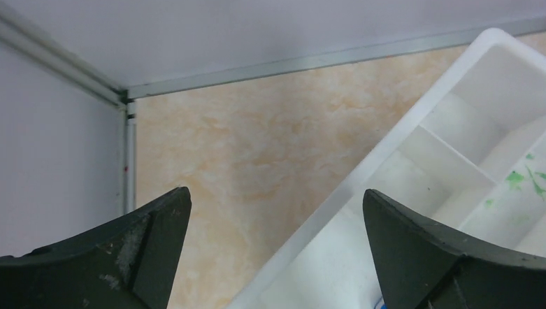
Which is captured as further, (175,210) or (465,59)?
(465,59)

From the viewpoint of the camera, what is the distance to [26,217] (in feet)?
1.175

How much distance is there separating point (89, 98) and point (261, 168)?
0.993 feet

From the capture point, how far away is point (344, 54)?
1.547ft

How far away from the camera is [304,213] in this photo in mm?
425

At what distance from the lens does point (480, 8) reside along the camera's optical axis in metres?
0.419

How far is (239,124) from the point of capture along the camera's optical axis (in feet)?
1.539

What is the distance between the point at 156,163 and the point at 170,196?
0.376 metres

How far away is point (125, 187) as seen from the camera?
1.717 feet

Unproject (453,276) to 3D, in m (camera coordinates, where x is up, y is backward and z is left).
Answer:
(-0.030, -0.073, -0.044)

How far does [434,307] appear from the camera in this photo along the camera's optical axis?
0.267ft

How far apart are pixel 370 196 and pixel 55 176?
1.419 ft

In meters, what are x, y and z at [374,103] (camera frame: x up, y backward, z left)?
(0.075, -0.444, -0.149)

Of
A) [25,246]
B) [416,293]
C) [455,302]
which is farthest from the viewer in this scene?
[25,246]

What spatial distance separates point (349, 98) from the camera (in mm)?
452

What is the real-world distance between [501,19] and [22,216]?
69.8 centimetres

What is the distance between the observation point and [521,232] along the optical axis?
0.668 ft

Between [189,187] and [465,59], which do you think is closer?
[465,59]

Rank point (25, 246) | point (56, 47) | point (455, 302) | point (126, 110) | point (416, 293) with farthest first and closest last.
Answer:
point (126, 110), point (56, 47), point (25, 246), point (416, 293), point (455, 302)

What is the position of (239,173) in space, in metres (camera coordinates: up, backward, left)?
(-0.029, -0.452, 0.050)

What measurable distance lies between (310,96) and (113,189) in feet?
1.206

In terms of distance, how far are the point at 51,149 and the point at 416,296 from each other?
0.467 meters

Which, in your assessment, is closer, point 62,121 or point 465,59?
point 465,59
